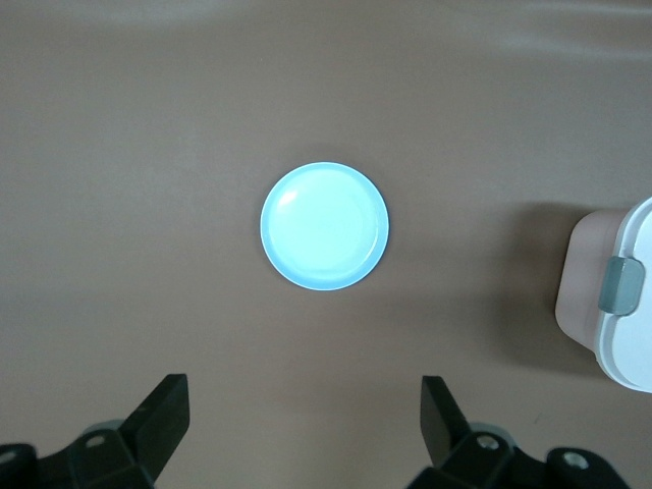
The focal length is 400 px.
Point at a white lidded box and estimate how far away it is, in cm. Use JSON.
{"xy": [633, 305], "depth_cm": 44.3}
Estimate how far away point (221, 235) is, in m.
0.59
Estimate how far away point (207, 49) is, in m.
0.56
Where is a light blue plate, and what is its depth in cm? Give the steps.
Location: (324, 226)
Opposite edges: (260, 226), (389, 226)
Span in pixels = 389 − 260 = 129 px
True span ≈ 18.8 cm
Distance = focal length × true span / span in pixels = 400 × 18.8 / 129 = 58.3 cm
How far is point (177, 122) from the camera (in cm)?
57.4
